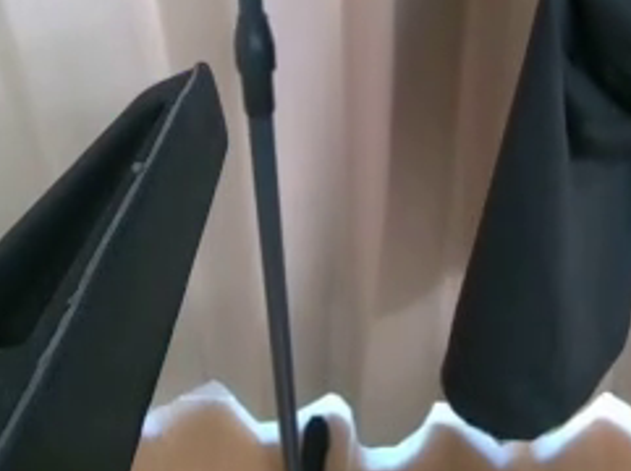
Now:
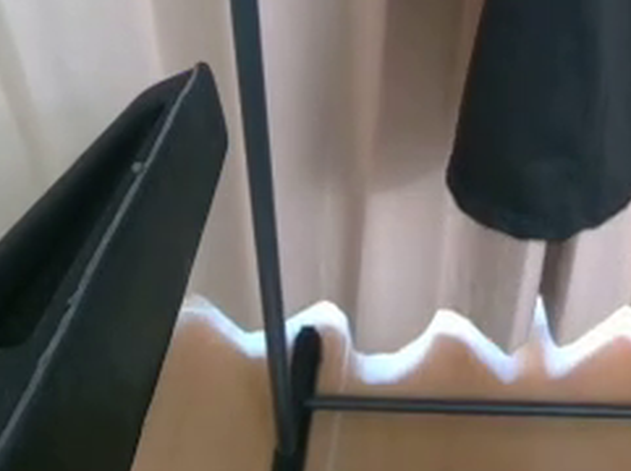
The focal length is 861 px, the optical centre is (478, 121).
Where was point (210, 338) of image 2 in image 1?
[227, 426]
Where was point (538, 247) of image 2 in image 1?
hidden
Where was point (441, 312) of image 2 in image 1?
[437, 405]
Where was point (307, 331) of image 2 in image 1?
[316, 420]
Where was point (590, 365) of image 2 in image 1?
[573, 451]
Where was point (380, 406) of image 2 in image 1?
out of view
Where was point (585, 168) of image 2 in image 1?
[550, 385]
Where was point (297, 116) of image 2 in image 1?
[307, 248]
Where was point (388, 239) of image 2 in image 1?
[389, 349]
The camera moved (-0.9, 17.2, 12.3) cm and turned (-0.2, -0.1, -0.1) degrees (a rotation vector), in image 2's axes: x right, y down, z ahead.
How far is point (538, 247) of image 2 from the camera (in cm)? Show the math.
In image 1: hidden, so can't triangulate
Estimated depth ≈ 111.9 cm
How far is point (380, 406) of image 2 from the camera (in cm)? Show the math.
In image 1: out of view, so can't triangulate
Estimated depth ≈ 118.6 cm
